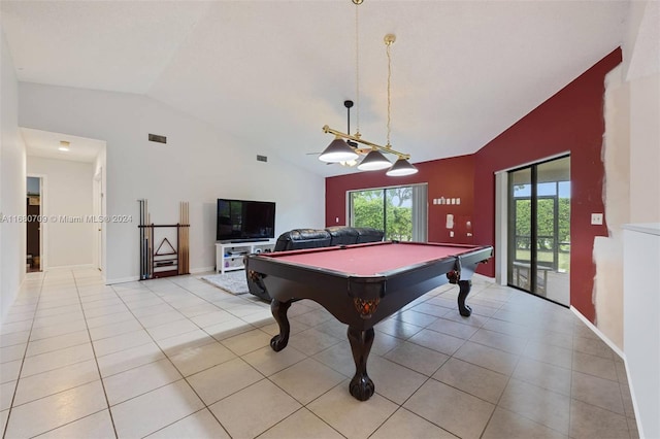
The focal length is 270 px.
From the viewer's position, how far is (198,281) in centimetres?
512

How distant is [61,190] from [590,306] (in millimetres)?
9665

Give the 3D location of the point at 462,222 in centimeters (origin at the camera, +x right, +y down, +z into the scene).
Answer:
(281, 5, 579)

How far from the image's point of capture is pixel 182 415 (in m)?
1.62

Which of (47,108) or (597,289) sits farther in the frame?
(47,108)

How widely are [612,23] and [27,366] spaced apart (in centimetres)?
573

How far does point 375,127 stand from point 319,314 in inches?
139

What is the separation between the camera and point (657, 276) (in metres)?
1.26

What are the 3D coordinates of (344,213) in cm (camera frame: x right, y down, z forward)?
(46, -17, 839)

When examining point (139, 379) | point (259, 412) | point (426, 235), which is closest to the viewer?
point (259, 412)

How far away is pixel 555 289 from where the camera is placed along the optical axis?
3.93 metres

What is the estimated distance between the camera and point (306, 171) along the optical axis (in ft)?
27.5

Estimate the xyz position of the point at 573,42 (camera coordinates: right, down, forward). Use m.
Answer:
(2.41, -1.75, 2.70)

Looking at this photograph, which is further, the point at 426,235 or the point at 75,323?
the point at 426,235

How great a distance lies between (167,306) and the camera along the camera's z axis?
144 inches

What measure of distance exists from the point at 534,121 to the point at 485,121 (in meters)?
0.67

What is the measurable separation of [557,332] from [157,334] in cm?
411

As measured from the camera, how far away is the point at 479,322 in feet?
10.2

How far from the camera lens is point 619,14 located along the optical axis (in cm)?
238

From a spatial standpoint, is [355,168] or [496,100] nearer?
[496,100]

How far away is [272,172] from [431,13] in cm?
546

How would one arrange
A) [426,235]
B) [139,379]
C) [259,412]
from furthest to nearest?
[426,235]
[139,379]
[259,412]

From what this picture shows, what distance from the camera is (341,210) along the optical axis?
8.48 meters
